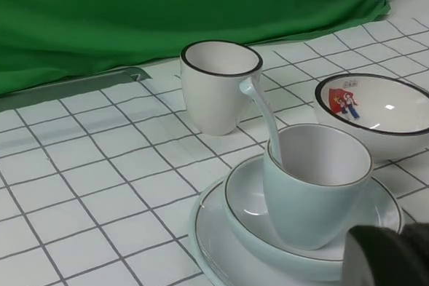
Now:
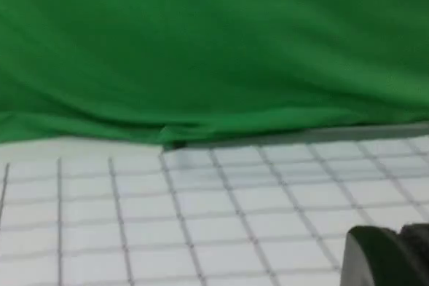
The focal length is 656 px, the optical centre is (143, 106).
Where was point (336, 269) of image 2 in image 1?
[42, 247]
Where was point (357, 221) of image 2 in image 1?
[60, 187]
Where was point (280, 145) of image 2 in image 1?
out of view
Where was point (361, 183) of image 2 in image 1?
[63, 144]
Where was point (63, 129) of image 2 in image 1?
out of view
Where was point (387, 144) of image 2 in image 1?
[86, 98]
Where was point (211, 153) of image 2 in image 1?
out of view
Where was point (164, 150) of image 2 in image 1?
out of view
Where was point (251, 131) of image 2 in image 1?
out of view
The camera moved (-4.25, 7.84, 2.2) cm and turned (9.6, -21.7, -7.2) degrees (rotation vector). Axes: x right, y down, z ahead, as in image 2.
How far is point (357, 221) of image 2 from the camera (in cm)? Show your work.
In image 1: (60, 187)
Lens distortion: small
Without the rotation = (60, 187) rotated by (-9.6, 21.7, 7.2) degrees = (296, 311)
Shift in y = 311 - 221 = 90 px
Pixels from centre = 311 - 106 = 205 px
Depth = (focal length × move down - pixels from centre × move ahead) / shift = (656 × 7.84 - 205 × 2.2) / 90 = (5143.04 - 451) / 90 = 4692.04 / 90 = 52.1 cm
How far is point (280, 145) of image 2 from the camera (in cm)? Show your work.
In image 1: out of view, so can't triangulate
Depth ≈ 64.2 cm
